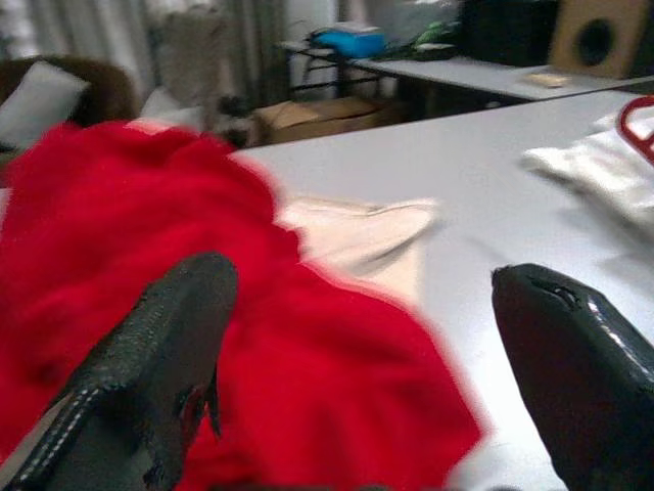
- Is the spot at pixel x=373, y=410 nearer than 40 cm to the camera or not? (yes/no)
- yes
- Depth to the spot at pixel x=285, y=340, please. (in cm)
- 20.3 cm
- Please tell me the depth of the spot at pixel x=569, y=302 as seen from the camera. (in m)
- 0.072 m
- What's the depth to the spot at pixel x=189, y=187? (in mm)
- 231 mm
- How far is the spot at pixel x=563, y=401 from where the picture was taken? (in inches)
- 2.8 in
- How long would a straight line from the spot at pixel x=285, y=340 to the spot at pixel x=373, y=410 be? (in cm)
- 5.2 cm
